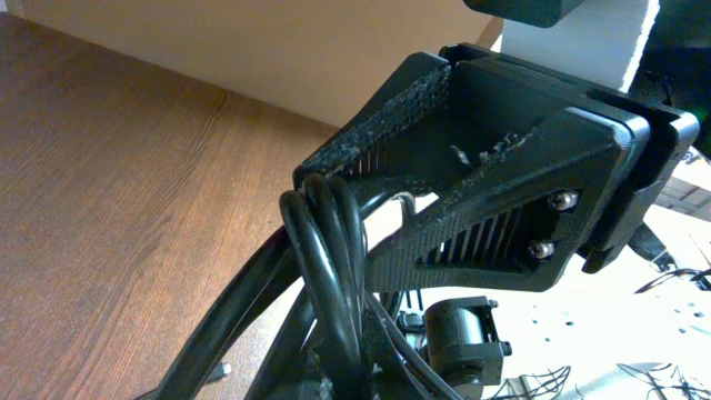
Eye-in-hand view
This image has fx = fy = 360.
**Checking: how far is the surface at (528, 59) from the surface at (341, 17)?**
609 millimeters

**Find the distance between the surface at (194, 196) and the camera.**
539 millimeters

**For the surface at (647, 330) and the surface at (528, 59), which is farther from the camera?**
the surface at (647, 330)

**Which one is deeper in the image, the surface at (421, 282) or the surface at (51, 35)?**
the surface at (51, 35)

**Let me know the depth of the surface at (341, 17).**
664 millimeters

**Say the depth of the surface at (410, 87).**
139 millimeters

